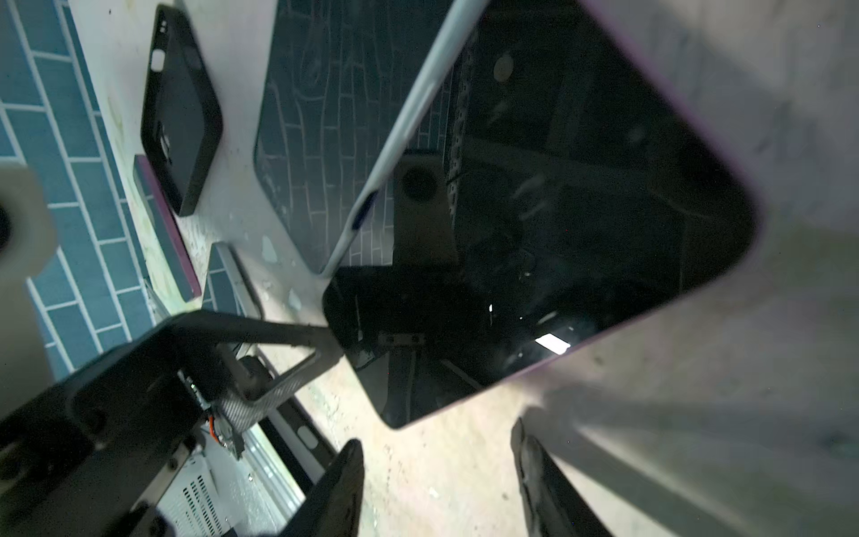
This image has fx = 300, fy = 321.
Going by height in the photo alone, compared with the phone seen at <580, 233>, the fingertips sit lower.
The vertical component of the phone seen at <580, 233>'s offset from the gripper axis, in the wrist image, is 6 cm up.
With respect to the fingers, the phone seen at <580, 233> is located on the right.
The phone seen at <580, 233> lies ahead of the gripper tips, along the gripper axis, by 1 cm.
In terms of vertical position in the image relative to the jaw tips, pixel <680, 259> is further up.
